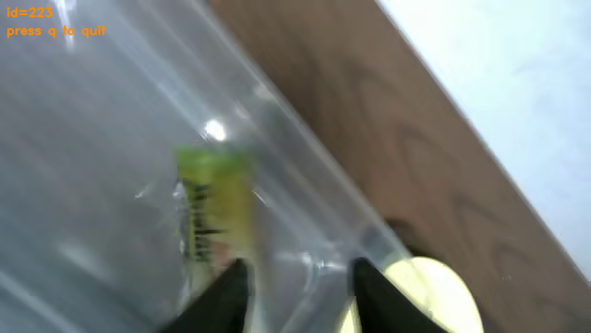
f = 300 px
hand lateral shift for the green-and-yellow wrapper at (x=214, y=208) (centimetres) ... 5.8 left
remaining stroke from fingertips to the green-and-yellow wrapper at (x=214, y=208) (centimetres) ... 10.7
